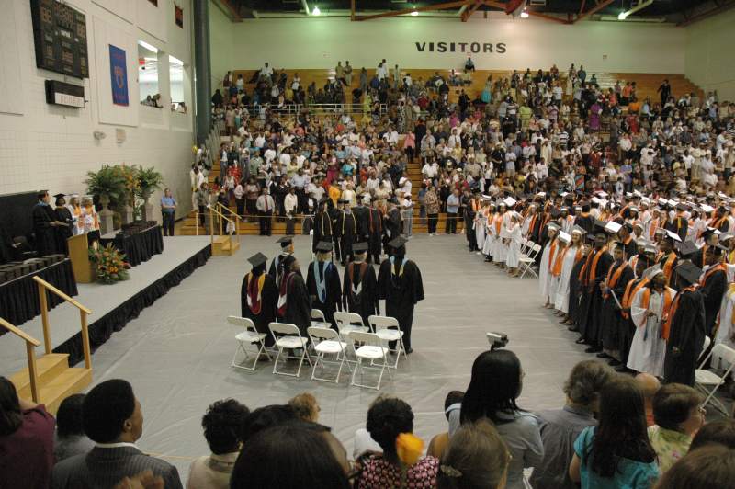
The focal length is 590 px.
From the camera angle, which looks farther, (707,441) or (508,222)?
(508,222)

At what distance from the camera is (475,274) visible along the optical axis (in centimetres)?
1360

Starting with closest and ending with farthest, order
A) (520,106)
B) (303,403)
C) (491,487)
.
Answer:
1. (491,487)
2. (303,403)
3. (520,106)

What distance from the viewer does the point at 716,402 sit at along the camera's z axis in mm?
6422

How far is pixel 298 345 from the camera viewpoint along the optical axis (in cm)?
752

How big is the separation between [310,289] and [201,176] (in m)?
13.2

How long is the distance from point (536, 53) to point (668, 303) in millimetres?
27155

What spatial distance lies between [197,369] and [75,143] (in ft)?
29.3

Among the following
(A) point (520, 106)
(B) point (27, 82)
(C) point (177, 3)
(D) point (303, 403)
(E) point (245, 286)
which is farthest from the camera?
(A) point (520, 106)

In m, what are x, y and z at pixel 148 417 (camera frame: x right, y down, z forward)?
(-2.40, 1.89, 6.43)

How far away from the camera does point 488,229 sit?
48.4 feet

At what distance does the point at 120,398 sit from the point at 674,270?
7373 millimetres

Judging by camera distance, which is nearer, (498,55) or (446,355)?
(446,355)

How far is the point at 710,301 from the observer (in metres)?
7.70

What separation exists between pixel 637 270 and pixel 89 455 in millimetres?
7648

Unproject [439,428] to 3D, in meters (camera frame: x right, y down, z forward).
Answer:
(0.76, 1.94, 6.18)

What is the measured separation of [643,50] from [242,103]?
71.5 ft

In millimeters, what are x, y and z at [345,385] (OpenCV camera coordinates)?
(-268, 1750, 7297)

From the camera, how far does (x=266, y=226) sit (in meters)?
19.1

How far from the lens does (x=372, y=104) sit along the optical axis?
27.0 meters

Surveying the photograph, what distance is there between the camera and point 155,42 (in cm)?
1938

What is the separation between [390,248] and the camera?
8.92 metres

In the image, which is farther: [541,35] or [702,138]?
[541,35]
